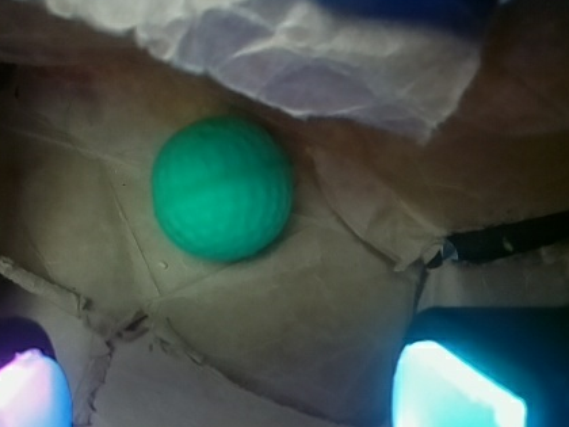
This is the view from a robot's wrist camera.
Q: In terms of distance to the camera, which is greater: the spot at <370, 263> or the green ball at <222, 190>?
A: That would be the spot at <370, 263>.
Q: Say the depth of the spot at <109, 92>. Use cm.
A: Estimated at 13.4 cm.
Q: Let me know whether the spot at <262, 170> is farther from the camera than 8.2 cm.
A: Yes.
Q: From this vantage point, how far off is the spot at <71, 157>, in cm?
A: 13.2 cm or so.
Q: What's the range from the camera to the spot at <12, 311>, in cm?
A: Estimated at 11.9 cm.
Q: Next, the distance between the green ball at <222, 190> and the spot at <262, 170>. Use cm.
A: Looks like 1.2 cm.
